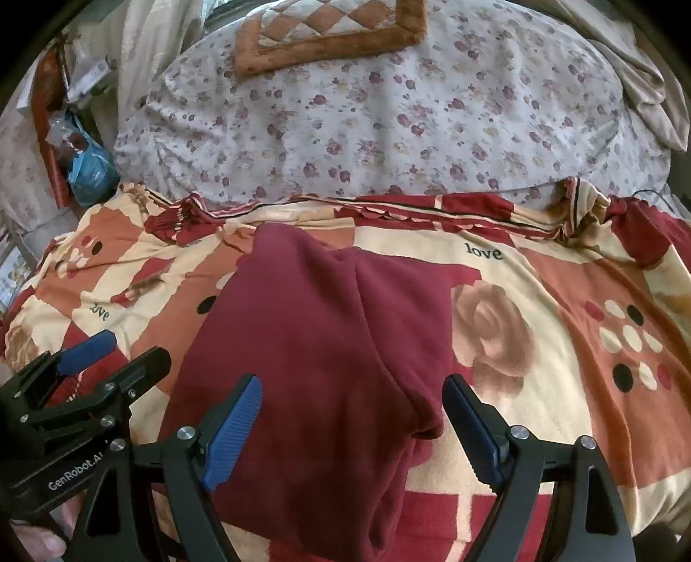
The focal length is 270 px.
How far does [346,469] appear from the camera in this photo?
0.378 feet

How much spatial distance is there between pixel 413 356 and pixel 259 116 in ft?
1.79

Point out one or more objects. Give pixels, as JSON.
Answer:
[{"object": "blue bag", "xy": [90, 169]}]

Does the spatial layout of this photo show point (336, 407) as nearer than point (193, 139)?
Yes

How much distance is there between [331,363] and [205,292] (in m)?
0.24

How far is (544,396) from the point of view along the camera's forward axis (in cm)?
17.4

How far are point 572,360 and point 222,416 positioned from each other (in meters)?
0.28

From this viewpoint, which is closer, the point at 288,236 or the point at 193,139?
the point at 288,236

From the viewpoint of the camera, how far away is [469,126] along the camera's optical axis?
35.8 centimetres

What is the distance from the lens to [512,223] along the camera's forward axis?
1.238 ft

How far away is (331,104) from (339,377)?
47.6 cm

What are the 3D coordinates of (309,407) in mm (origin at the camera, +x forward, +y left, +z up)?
(148, 22, -59)

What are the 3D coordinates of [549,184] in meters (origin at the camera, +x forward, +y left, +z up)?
(0.343, -0.363, 0.220)

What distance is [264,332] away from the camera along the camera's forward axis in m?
0.18

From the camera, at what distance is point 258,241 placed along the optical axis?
23.5 centimetres

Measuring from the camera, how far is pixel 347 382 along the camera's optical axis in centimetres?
15.0

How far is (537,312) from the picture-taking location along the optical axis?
0.24 metres
